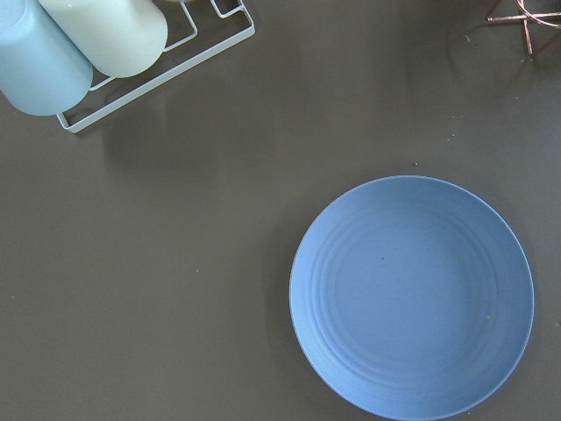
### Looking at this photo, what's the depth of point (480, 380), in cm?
37.7 cm

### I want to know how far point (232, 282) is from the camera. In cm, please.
41.9 cm

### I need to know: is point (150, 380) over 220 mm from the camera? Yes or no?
yes

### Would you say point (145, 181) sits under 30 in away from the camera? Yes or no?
yes

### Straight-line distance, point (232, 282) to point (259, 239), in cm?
5.2 cm

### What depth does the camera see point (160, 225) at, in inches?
16.9 in

